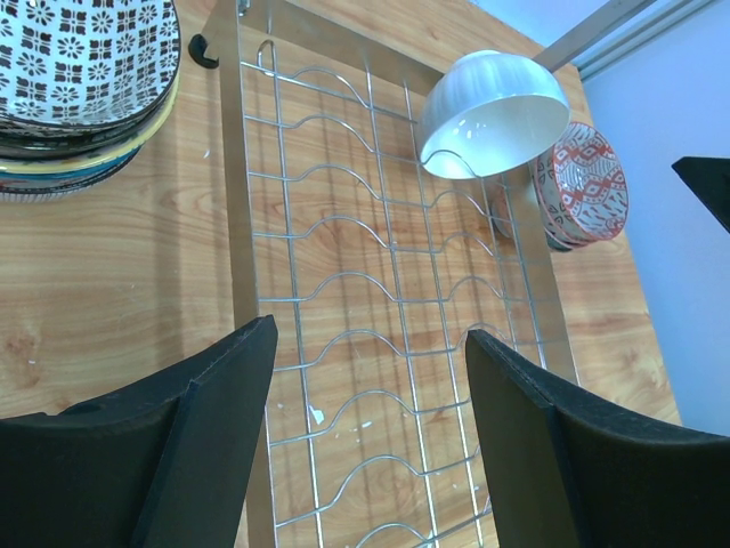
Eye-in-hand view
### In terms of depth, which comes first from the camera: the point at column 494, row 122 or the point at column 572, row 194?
the point at column 494, row 122

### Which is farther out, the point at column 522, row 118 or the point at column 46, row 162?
the point at column 522, row 118

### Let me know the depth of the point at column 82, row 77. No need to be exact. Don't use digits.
nineteen centimetres

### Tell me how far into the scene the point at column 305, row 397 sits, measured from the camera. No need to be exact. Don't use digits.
thirty centimetres

